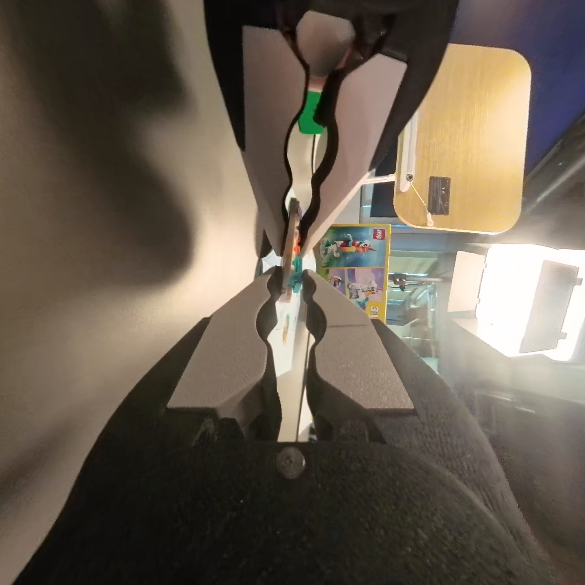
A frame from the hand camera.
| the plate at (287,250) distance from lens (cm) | 13.2 |
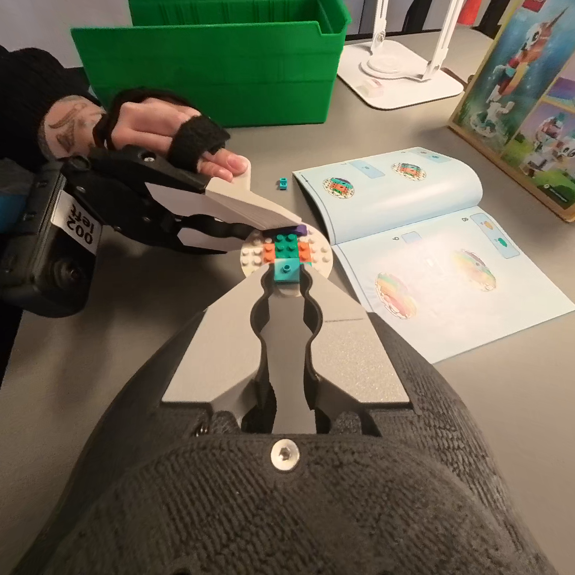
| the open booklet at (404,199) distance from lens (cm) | 24.0 |
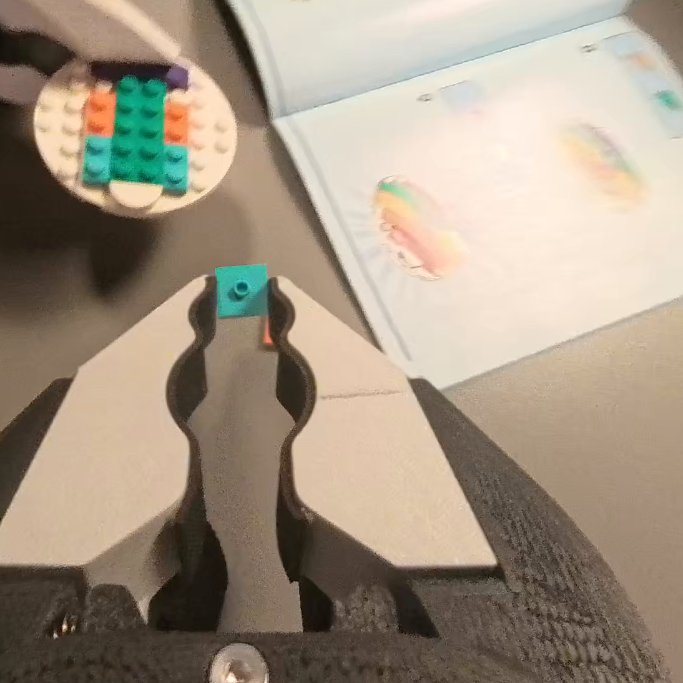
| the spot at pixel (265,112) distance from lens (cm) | 20.8 |
